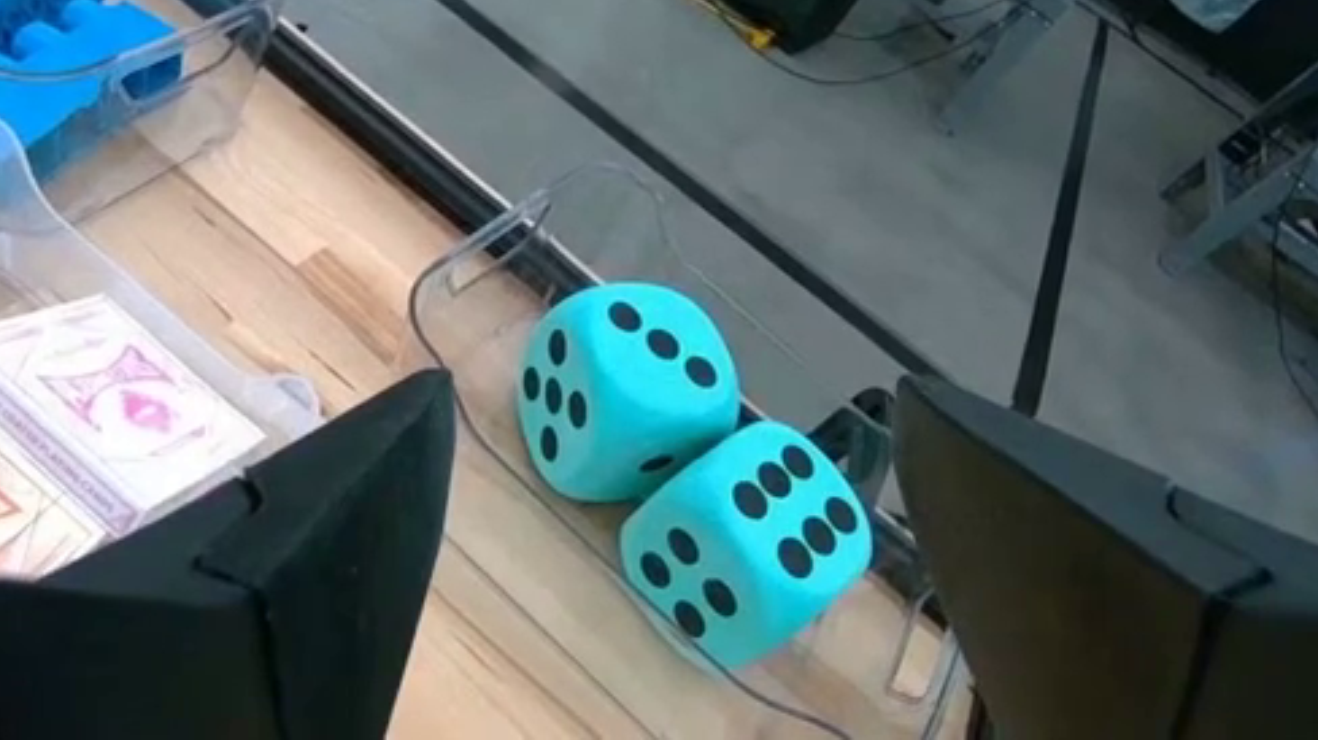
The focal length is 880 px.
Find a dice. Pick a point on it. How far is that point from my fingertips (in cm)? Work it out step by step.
Where the fingertips would meet: pixel (678, 406), depth ≈ 10.9 cm
Dice: pixel (627, 384), depth ≈ 38.5 cm
Forward = object depth - fingertip depth = 38.5 - 10.9 = 27.6 cm
Right of the fingertips ≈ 0.5 cm
Down from the fingertips ≈ 3.8 cm
Distance = √(forward² + right² + down²) = √(27.6² + 0.5² + 3.8²) = 27.9 cm
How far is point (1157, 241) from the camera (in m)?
3.138
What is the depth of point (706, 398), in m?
0.398
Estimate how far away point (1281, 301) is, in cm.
323.1
